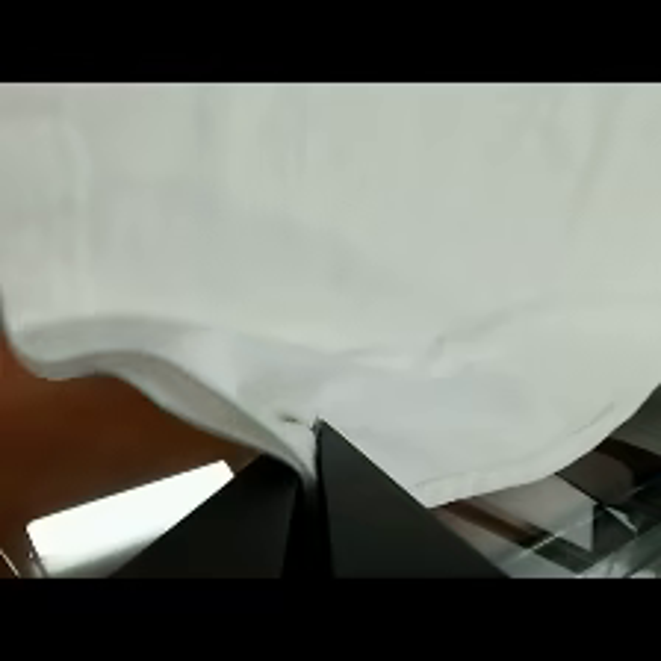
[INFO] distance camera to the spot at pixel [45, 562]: 21 cm
